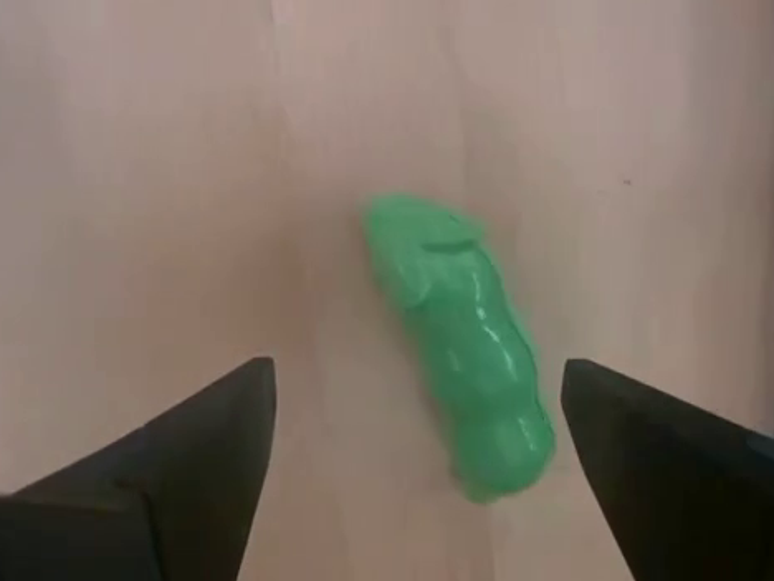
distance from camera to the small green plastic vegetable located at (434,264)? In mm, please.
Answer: ~124 mm
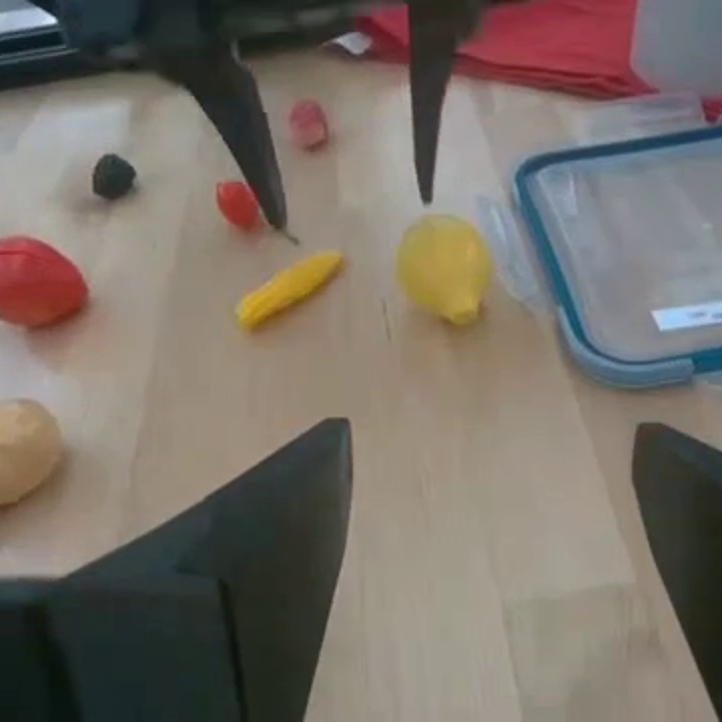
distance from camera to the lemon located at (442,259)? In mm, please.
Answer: ~286 mm
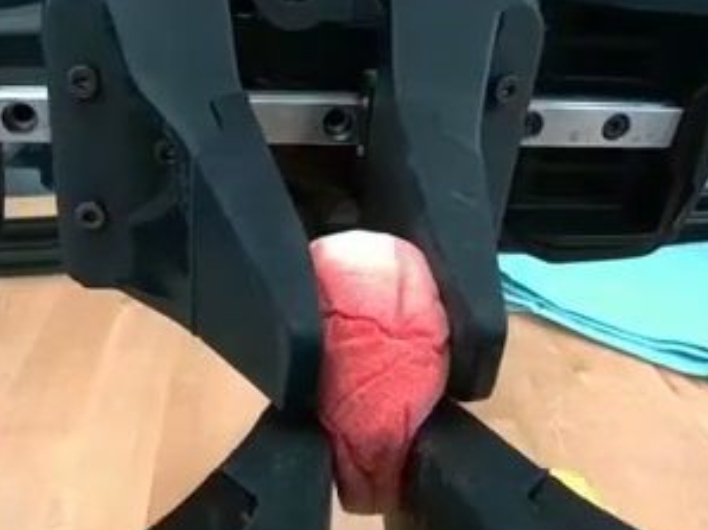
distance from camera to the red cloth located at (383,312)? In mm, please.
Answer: ~92 mm
